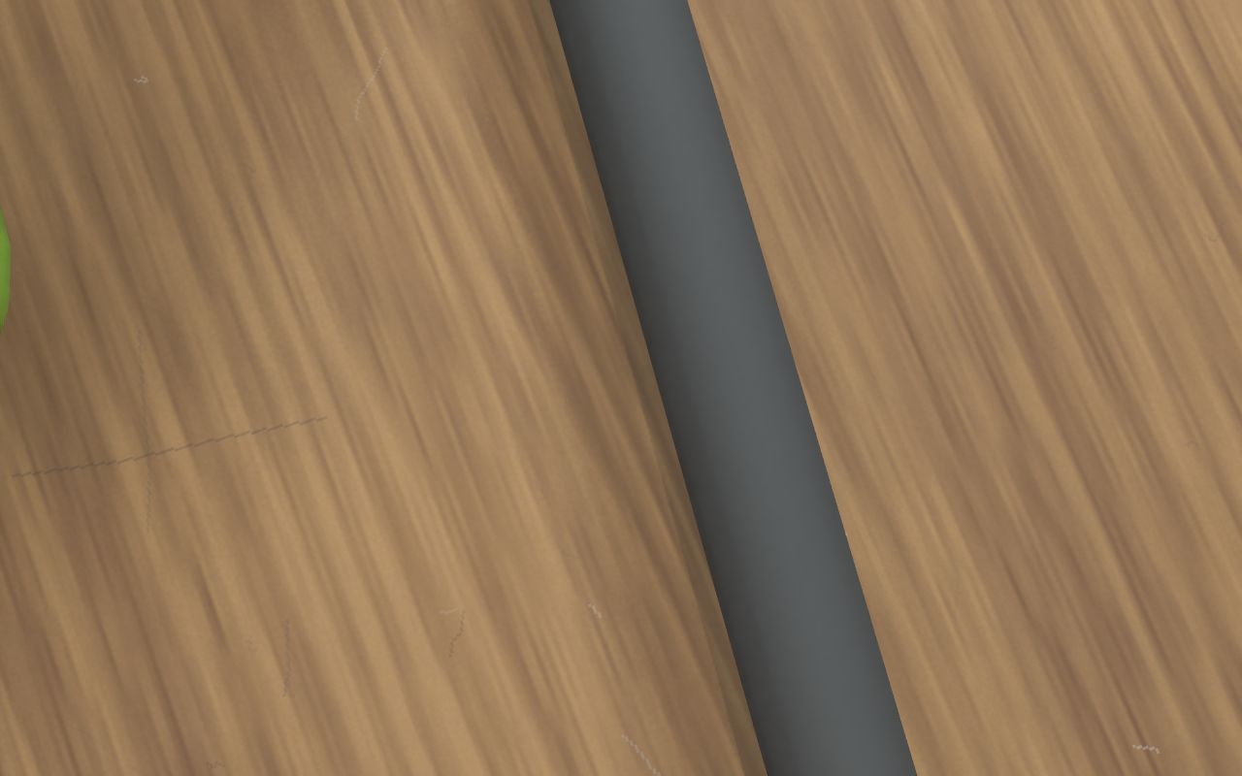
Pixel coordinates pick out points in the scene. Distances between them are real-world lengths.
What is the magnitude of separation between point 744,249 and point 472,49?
0.07 m

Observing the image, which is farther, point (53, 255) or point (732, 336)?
point (53, 255)

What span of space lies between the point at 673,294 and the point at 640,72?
1.65 inches

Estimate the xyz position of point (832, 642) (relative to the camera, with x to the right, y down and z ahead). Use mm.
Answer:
(36, 43, 437)

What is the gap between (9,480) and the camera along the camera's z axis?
46.9 cm

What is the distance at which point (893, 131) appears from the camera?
1.606 ft

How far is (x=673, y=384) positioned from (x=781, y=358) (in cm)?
2.0

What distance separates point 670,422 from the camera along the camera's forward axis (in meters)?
0.46

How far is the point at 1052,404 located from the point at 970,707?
5.9cm

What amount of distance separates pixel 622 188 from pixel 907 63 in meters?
0.07

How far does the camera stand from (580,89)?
473 mm

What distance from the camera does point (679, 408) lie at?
0.45 m

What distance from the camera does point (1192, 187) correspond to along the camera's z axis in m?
0.49

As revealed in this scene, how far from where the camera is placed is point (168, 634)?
0.46 metres

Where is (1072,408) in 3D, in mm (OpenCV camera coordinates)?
(84, 4, 475)

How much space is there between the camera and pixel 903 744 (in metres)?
0.44

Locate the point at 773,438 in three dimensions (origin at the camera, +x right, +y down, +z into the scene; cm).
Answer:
(2.7, 0.9, 44.7)

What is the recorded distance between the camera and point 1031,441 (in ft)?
1.55
